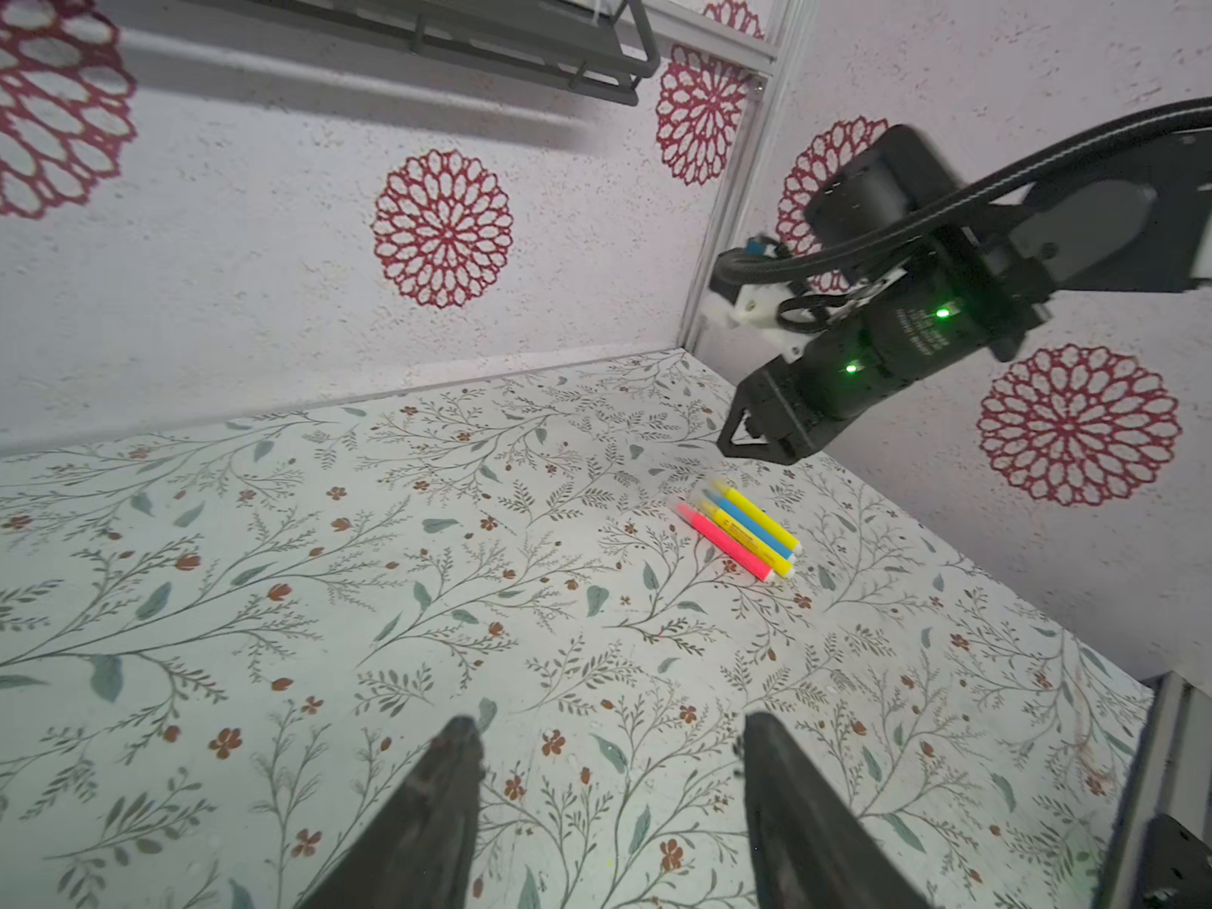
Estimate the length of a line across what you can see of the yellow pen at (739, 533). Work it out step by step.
True span ≈ 11.9 cm
Edges: (698, 501), (790, 573)
Span in the image = √((790 - 698)² + (573 - 501)²) = 117 px
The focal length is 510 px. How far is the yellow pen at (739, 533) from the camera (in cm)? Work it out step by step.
Depth = focal length × true span / span in the image = 510 × 11.9 / 117 = 51.9 cm
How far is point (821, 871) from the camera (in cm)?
6.1
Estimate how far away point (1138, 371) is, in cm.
51.0
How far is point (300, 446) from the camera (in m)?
0.514
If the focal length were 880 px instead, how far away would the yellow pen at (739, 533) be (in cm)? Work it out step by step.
Depth = focal length × true span / span in the image = 880 × 11.9 / 117 = 89.5 cm
